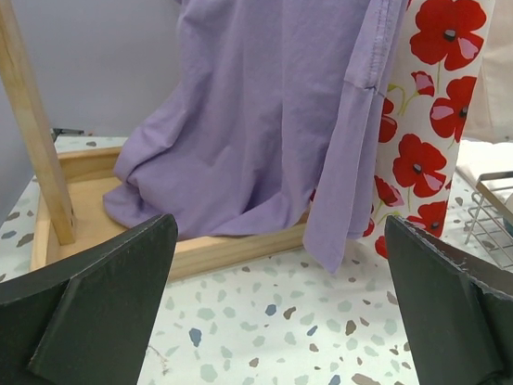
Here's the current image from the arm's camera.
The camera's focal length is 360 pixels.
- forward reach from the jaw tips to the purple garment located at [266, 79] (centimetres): 24.0
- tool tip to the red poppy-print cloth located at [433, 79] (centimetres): 23.3
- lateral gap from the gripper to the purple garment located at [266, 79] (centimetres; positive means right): -2.5
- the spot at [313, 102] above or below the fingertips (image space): above
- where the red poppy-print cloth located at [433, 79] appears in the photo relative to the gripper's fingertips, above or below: above
